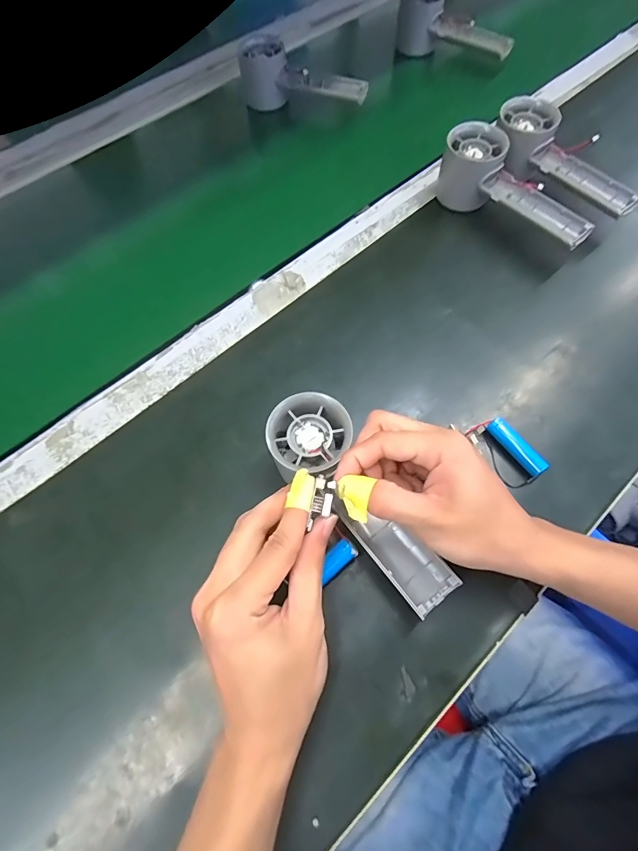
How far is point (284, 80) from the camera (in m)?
0.469
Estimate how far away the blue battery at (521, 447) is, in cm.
31.3
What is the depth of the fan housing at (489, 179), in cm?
39.4
